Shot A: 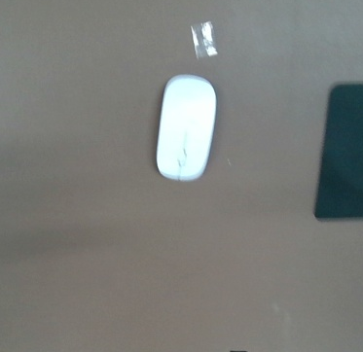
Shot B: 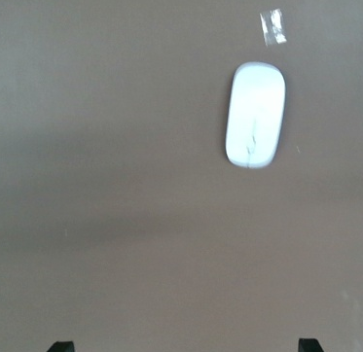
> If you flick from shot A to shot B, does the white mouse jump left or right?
right
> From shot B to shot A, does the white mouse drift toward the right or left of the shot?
left
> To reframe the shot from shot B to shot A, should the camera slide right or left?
right
